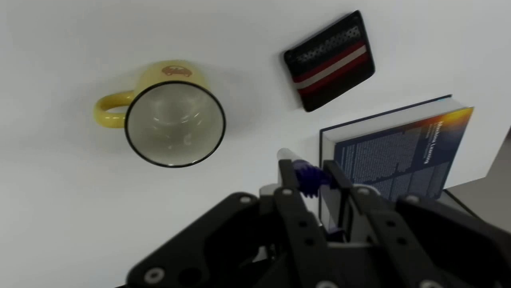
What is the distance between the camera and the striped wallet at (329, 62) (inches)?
It's about 14.3 inches away.
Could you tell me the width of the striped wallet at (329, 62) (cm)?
My estimate is 10.6 centimetres.
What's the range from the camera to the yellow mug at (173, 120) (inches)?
The camera is 13.3 inches from the yellow mug at (173, 120).
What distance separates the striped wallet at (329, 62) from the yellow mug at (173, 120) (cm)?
That's roughly 20.2 centimetres.
